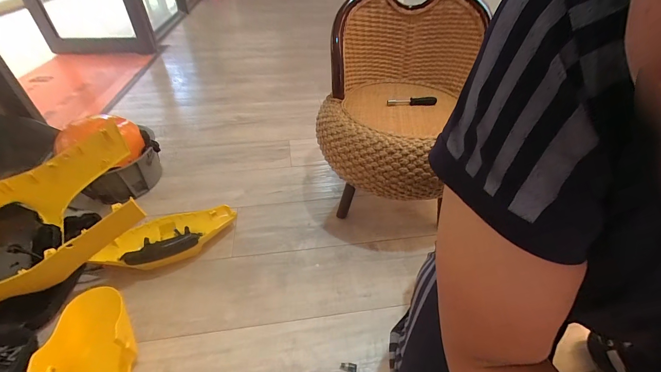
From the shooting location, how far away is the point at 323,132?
2.616 feet

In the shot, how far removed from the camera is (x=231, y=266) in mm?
802

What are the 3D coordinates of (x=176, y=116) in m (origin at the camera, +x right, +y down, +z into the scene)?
(-0.795, -0.356, 1.517)

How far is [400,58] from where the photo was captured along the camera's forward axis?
0.951 metres

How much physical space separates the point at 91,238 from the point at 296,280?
0.460 meters

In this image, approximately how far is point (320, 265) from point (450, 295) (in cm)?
60.0

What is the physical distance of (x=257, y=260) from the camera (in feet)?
2.686

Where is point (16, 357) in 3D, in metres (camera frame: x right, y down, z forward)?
(-0.648, 0.353, 0.607)

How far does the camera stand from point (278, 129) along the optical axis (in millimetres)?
1410

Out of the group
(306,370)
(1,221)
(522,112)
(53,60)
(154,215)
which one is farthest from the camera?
(53,60)

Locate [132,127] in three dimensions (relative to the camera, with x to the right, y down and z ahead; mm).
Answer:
(-656, -195, 975)

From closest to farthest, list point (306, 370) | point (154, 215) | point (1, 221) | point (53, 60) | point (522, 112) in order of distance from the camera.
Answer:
point (522, 112)
point (306, 370)
point (1, 221)
point (154, 215)
point (53, 60)

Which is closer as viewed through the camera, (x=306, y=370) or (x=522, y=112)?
(x=522, y=112)

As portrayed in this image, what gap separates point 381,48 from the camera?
37.29 inches

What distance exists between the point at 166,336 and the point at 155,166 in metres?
0.608

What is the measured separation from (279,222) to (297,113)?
0.778m

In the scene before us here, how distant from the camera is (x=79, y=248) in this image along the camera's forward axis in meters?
0.603

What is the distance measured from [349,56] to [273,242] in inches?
23.36

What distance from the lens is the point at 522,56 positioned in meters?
0.144

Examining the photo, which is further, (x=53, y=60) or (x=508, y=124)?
(x=53, y=60)

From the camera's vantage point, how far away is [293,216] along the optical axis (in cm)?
95.3

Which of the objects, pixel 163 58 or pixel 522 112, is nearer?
pixel 522 112

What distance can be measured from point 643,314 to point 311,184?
88.1 centimetres
